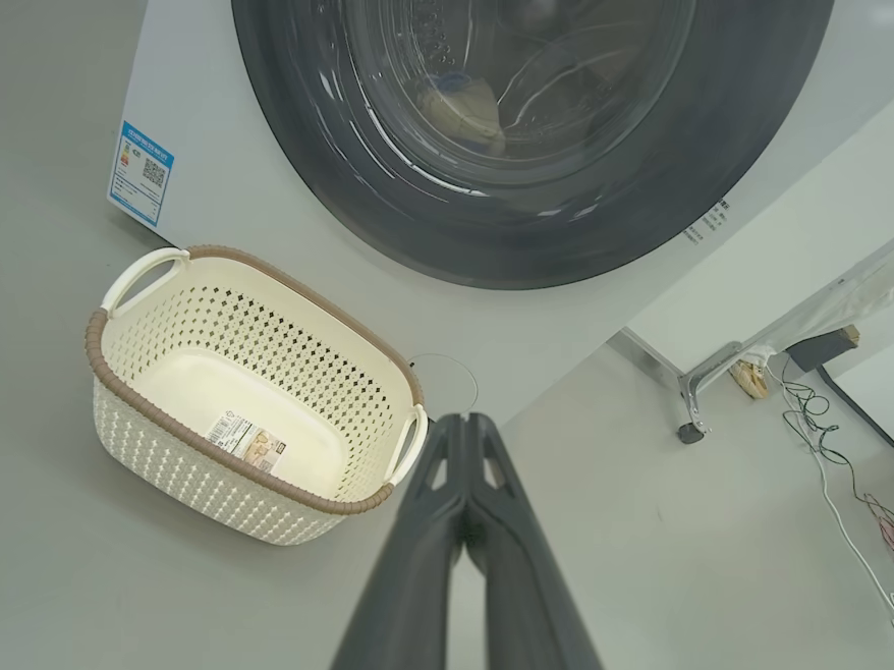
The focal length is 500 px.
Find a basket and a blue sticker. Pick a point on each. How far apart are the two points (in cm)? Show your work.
Basket: at (234, 363), depth ≈ 58.8 cm
Blue sticker: at (144, 161), depth ≈ 56.6 cm
Gap in the image plane ≈ 25.4 cm
Depth gap = 58.8 - 56.6 = 2.2 cm
Total distance = sqrt(gap in the image plane^2 + depth gap^2) = sqrt(25.4^2 + 2.2^2) = 25.5 cm
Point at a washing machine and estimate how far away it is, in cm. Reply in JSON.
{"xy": [484, 159], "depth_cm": 51.7}
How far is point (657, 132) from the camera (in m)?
0.44
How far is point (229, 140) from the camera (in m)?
0.53
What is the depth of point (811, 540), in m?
1.42
